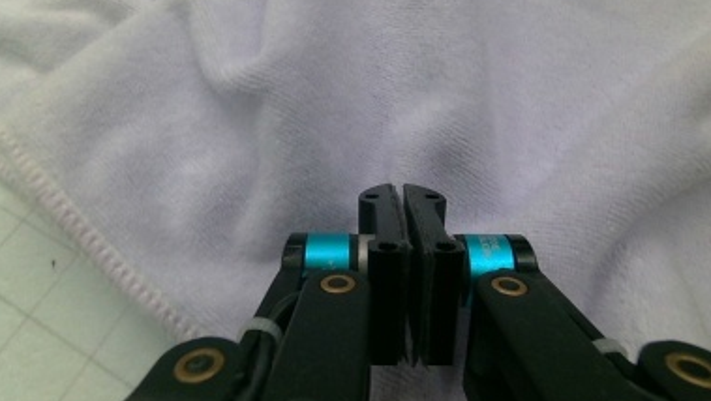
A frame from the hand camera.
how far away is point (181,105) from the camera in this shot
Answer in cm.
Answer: 13.3
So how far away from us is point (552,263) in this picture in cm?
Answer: 9.8
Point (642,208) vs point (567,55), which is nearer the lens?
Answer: point (642,208)
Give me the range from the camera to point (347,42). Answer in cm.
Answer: 15.0
